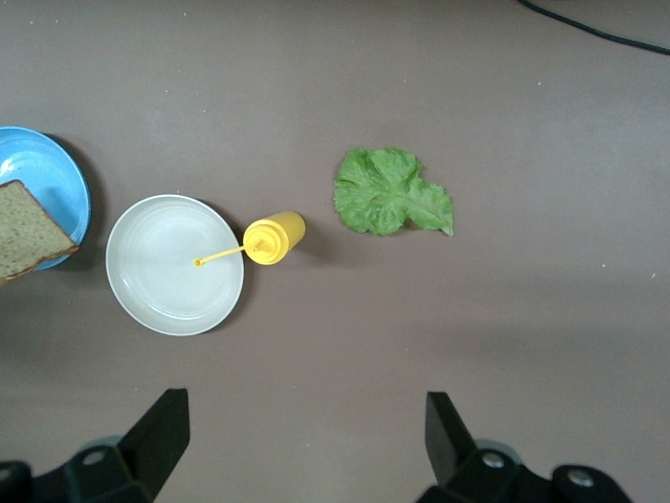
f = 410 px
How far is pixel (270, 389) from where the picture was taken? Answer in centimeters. Depth: 60.1 cm.
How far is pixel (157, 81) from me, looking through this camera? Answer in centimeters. 53.9 cm, roughly.
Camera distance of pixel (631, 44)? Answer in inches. 19.0 in, roughly.
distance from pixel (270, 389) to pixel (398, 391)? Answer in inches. About 7.4 in.
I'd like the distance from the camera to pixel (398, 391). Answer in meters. About 0.583 m.
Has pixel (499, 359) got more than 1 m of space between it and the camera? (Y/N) N
